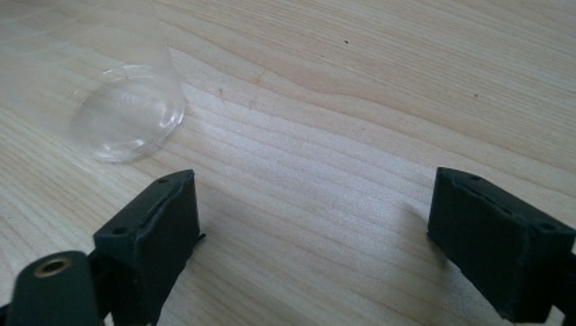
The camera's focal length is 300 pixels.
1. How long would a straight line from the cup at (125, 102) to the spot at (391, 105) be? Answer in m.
0.117
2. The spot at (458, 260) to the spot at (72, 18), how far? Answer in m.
0.209
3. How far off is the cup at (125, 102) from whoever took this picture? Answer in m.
0.130
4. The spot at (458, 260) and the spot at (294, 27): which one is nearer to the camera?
spot at (458, 260)
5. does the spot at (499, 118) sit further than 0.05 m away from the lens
yes
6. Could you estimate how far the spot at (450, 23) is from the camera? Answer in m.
0.155
